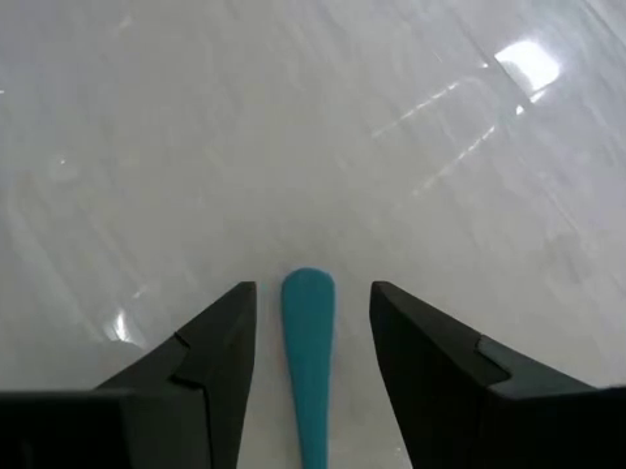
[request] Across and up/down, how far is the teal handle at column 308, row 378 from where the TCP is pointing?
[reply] Lining the jaws up with the teal handle at column 308, row 378 requires a translation of 0.3 centimeters to the left and 3.5 centimeters down.
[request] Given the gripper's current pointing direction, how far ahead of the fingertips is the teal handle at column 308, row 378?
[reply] The remaining forward travel before the fingers are even with the teal handle at column 308, row 378 is 1.4 centimeters.
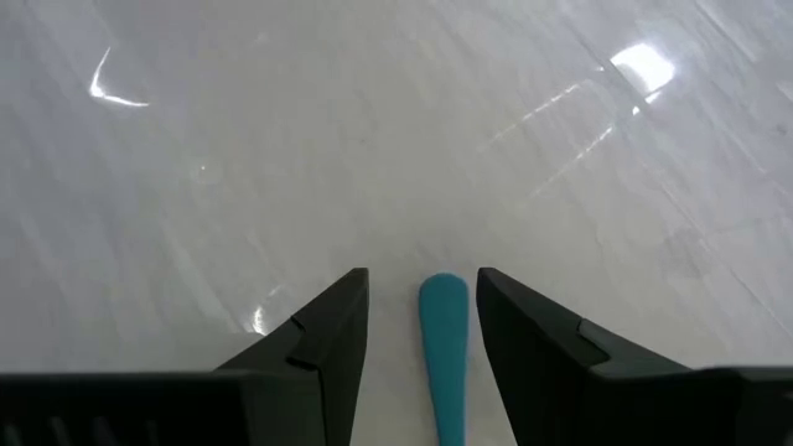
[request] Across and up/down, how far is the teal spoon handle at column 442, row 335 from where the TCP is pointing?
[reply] Lining the jaws up with the teal spoon handle at column 442, row 335 requires a translation of 0.6 centimeters to the right and 3.0 centimeters down.
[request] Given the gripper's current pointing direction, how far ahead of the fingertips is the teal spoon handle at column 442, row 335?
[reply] The remaining forward travel before the fingers are even with the teal spoon handle at column 442, row 335 is 2.0 centimeters.
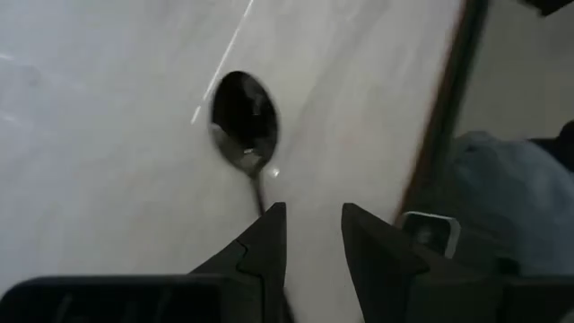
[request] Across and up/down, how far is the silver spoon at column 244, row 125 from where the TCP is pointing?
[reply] Lining the jaws up with the silver spoon at column 244, row 125 requires a translation of 3.6 centimeters to the left and 2.0 centimeters up.
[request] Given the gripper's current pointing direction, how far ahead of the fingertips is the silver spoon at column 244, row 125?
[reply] The remaining forward travel before the fingers are even with the silver spoon at column 244, row 125 is 6.5 centimeters.
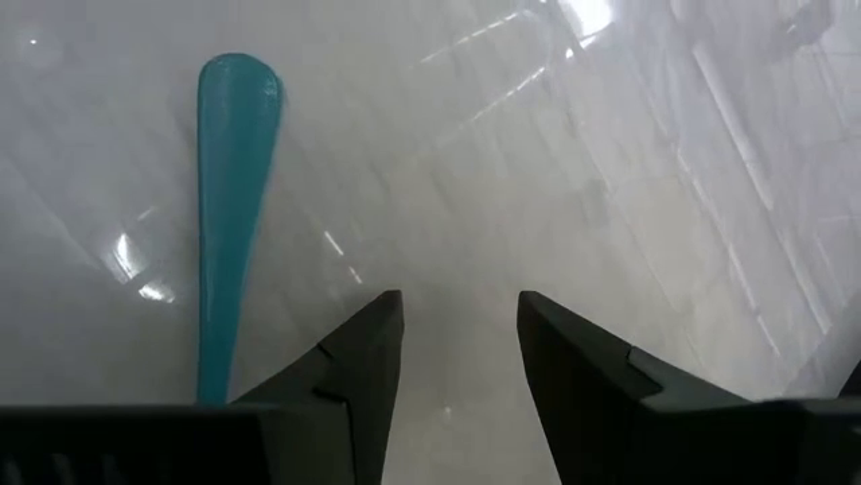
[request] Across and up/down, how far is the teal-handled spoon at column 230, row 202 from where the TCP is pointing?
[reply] Lining the jaws up with the teal-handled spoon at column 230, row 202 requires a translation of 5.5 centimeters to the left and 2.9 centimeters up.
